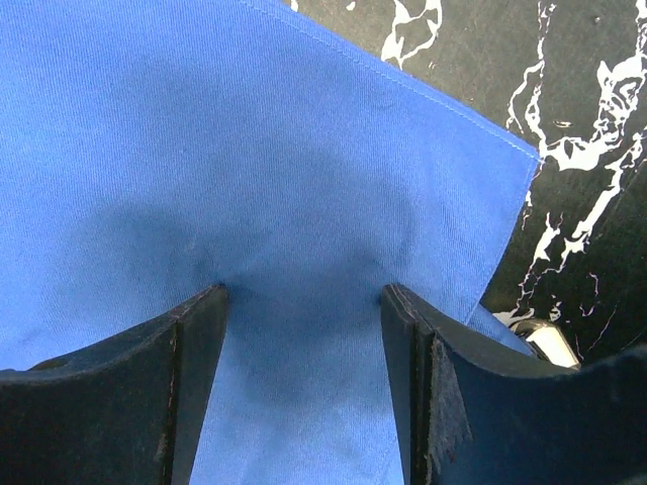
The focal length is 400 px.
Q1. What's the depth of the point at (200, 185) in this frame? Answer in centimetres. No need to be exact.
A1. 14

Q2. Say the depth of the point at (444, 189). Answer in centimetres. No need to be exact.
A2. 15

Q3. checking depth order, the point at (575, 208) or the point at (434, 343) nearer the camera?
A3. point at (434, 343)

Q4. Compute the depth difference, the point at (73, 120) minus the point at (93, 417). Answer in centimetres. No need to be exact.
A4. 6

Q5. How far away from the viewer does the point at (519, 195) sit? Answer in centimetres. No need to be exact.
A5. 16

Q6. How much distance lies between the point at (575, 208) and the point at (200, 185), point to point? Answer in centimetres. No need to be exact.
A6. 16

